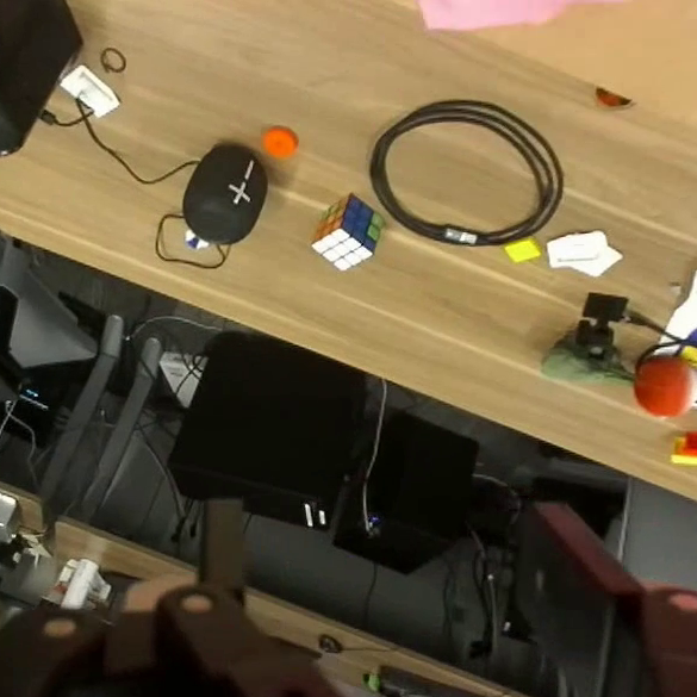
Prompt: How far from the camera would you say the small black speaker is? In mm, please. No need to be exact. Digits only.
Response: 1035

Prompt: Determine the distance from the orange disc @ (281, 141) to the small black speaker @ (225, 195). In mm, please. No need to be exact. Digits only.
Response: 93

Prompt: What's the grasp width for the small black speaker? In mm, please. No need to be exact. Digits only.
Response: 95

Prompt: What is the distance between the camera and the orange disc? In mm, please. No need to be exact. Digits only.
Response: 1036

